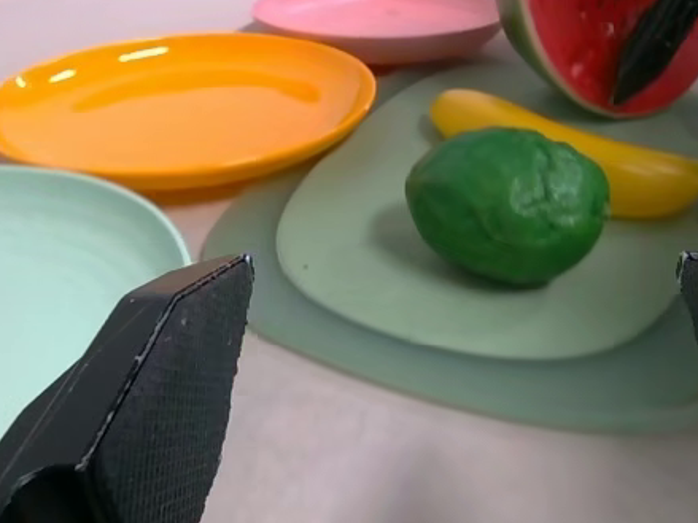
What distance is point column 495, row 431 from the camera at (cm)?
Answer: 18 cm
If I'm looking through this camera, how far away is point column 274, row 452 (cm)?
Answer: 17 cm
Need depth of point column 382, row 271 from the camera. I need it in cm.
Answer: 23 cm
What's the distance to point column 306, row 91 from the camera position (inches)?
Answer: 14 in
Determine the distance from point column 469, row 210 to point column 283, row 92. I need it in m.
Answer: 0.20 m
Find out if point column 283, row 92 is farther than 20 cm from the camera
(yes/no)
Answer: Yes
